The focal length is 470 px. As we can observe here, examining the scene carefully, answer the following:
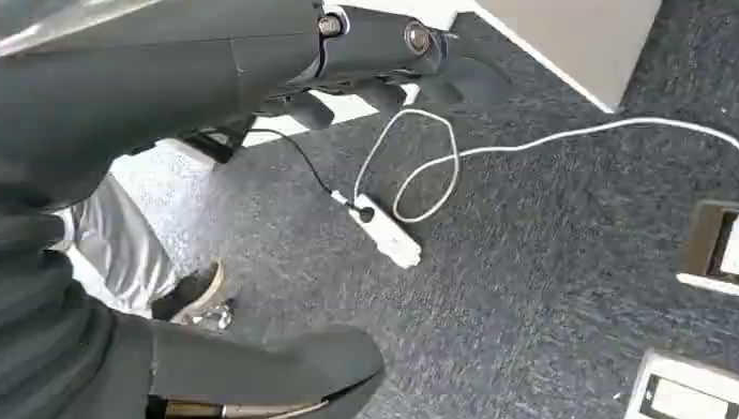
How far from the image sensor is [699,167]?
590 millimetres

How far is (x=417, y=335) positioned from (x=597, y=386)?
0.860 ft

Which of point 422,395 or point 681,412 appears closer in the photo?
point 681,412

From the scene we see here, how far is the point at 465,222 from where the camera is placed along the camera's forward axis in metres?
0.77

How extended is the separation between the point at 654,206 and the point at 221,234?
988 millimetres

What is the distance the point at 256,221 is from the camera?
3.786 feet

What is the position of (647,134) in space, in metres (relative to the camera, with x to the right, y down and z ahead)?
(0.395, -0.107, 0.657)

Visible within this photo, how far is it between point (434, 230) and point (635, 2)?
1.541 feet

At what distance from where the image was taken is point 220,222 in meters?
1.26

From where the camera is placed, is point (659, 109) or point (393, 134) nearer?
point (659, 109)

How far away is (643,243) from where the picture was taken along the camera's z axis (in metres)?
0.58

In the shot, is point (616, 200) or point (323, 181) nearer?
point (616, 200)

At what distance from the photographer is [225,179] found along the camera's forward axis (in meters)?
1.37

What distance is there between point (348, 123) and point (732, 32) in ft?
2.44

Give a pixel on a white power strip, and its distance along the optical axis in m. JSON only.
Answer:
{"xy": [385, 230], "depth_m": 0.836}

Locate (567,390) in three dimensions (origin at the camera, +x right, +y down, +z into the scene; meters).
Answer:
(0.236, 0.216, 0.553)

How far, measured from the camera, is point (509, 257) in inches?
27.10

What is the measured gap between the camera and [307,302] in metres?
0.90
